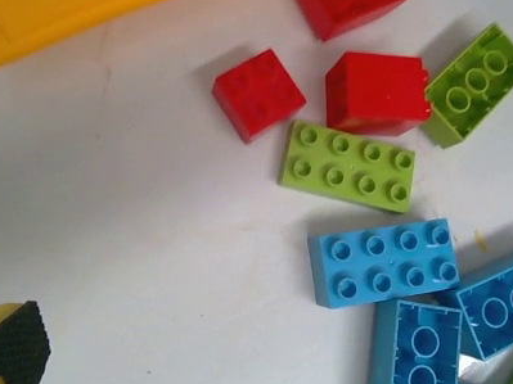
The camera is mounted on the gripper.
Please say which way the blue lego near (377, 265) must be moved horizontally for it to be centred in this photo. left
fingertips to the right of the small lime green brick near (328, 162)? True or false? false
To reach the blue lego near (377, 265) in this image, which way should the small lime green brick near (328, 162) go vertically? down
